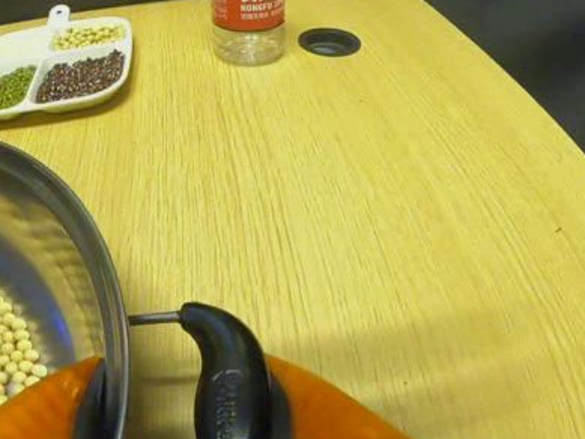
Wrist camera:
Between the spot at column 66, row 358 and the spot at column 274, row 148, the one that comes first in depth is the spot at column 66, row 358.
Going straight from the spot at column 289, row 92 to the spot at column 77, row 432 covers 0.294 meters.
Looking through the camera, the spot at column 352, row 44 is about 0.389 meters away.
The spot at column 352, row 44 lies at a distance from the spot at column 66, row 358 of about 0.349 meters.
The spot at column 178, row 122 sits 0.311 meters from the camera.
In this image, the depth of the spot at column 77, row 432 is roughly 0.098 meters.
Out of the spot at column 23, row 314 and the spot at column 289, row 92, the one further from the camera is the spot at column 289, row 92.
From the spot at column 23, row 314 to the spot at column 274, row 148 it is 0.181 meters.
